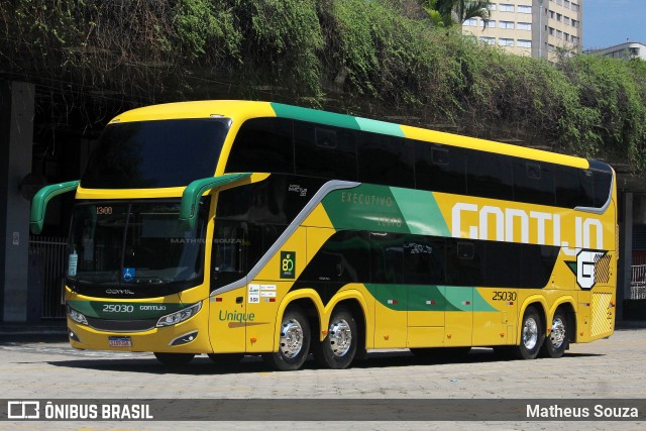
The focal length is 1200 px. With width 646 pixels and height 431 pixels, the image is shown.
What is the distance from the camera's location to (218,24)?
23281 mm

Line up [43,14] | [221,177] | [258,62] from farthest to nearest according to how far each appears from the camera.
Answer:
1. [258,62]
2. [43,14]
3. [221,177]

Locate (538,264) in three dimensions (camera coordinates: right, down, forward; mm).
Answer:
(4332, 994, 24172)

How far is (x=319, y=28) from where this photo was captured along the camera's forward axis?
25.8m

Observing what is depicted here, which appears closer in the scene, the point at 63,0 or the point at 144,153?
the point at 144,153

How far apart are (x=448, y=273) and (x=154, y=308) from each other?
6729mm

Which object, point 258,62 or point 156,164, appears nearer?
point 156,164

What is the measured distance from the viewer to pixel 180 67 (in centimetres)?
2389

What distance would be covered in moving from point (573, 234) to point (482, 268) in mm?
3460

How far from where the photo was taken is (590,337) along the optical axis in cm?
2592

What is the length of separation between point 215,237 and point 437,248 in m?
5.76

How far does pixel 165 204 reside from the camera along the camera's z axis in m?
16.8

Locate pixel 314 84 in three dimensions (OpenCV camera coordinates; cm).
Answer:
(-19, -287, 2627)

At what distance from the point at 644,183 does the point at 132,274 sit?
122 feet

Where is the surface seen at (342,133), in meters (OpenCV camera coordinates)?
(0.32, -1.31, 19.33)

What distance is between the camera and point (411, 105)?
3002cm

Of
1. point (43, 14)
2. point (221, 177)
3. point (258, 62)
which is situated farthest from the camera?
point (258, 62)

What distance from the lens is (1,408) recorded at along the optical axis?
11609 millimetres

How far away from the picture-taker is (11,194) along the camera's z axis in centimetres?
3023

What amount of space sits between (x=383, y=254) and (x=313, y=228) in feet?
6.50

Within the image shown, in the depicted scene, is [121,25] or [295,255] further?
[121,25]

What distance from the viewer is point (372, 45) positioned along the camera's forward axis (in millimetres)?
28312

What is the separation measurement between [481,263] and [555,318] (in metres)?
3.43
